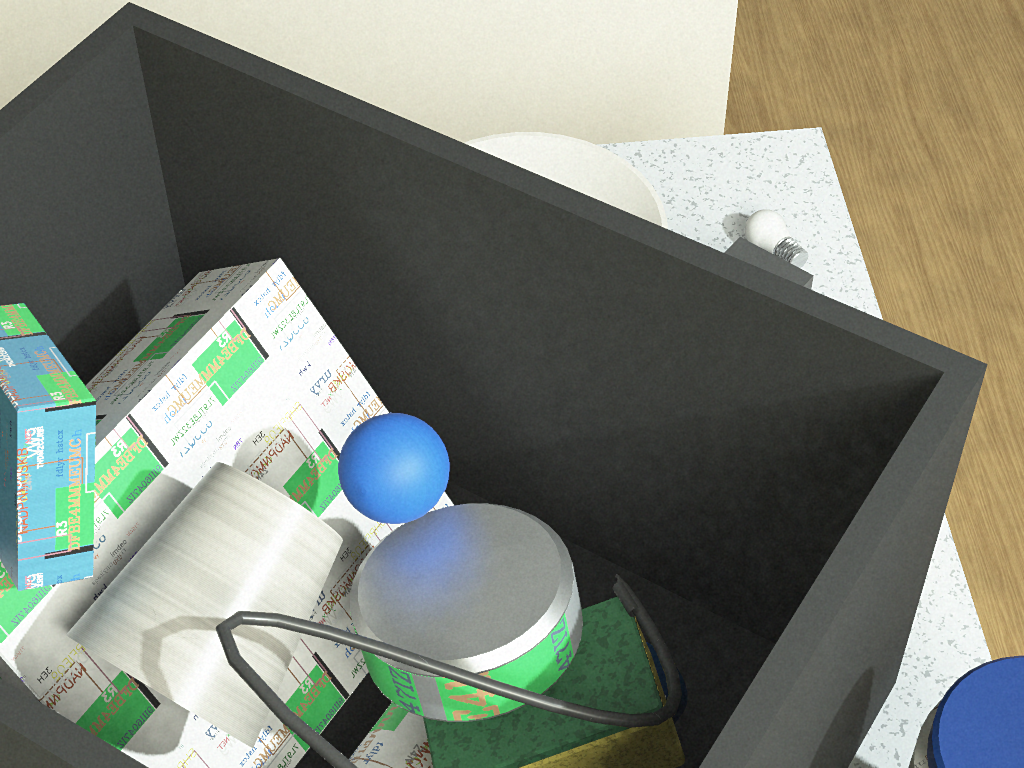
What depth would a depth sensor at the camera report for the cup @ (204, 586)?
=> Approximately 66.5 centimeters.
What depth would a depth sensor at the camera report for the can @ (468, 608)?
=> Approximately 68.5 centimeters.
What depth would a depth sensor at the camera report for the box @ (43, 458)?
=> Approximately 64.8 centimeters.
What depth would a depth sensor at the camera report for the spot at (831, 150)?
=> Approximately 225.2 centimeters.
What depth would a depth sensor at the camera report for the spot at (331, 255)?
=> Approximately 84.1 centimeters.
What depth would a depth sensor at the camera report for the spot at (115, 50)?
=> Approximately 80.3 centimeters.
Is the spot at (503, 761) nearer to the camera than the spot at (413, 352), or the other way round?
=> The spot at (503, 761).
